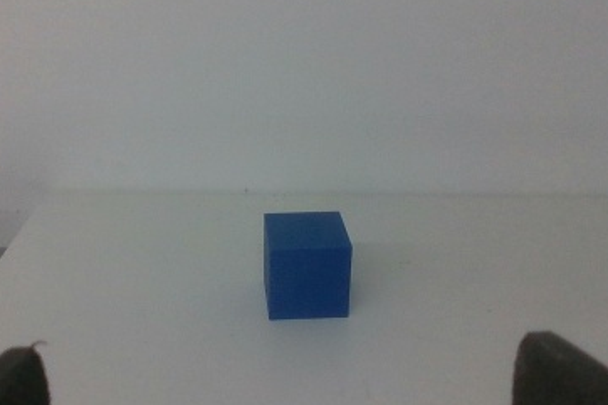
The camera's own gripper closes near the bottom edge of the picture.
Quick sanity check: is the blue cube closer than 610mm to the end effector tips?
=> Yes.
